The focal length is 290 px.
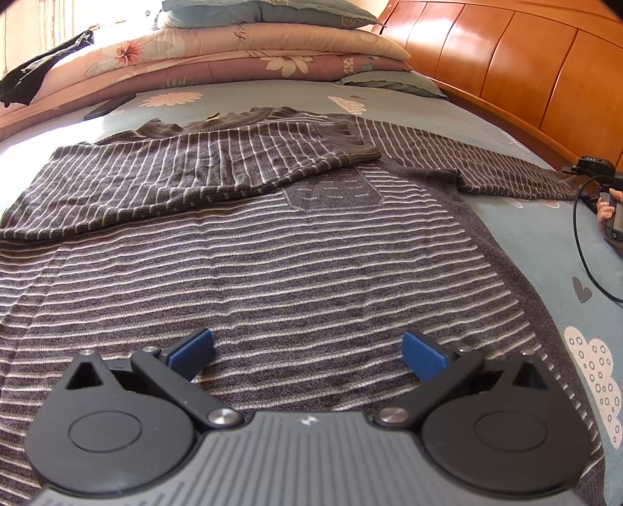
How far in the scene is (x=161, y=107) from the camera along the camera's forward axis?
1.559 feet

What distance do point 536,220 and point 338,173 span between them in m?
0.277

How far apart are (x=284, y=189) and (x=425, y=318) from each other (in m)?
0.170

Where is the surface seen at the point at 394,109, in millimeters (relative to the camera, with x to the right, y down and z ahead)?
(196, -347, 573)

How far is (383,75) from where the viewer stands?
2.649ft

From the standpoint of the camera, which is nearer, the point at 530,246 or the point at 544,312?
the point at 544,312

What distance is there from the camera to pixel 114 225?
215 millimetres

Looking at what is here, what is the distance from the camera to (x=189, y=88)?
0.614 meters

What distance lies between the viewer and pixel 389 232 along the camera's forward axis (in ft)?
0.755

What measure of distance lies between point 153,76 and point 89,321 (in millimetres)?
797

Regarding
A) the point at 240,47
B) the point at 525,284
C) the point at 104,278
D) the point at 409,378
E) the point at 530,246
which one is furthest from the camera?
the point at 240,47

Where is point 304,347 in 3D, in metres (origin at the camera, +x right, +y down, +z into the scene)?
(-0.002, 0.047, 0.154)

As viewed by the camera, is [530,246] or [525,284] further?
[530,246]

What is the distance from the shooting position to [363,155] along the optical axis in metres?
0.315

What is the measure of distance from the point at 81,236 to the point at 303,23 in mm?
878

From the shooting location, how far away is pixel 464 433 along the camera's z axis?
0.049 m

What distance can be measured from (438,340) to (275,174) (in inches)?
8.21

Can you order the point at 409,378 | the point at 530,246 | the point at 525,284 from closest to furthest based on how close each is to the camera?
the point at 409,378 → the point at 525,284 → the point at 530,246

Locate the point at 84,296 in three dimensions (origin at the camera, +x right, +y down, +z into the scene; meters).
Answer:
(-0.157, 0.024, 0.158)

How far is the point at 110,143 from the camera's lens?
32.6 centimetres

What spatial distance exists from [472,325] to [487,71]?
95.7 cm

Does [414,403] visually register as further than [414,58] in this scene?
No

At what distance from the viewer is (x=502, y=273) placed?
207 millimetres
